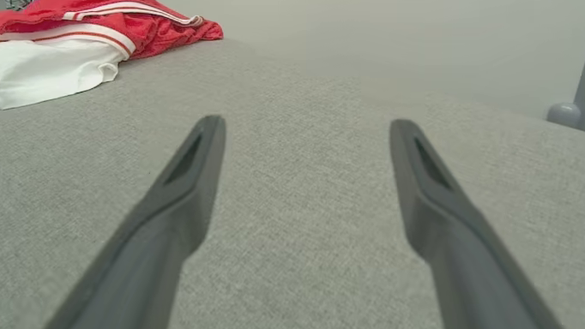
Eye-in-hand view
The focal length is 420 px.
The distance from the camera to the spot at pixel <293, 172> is 26.6 cm.
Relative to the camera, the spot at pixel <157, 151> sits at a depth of 29.6 cm.
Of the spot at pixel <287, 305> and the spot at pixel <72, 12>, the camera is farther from the spot at pixel <72, 12>.
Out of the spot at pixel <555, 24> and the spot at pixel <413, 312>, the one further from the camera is the spot at pixel <555, 24>.
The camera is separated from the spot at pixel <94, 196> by 26.2 cm.
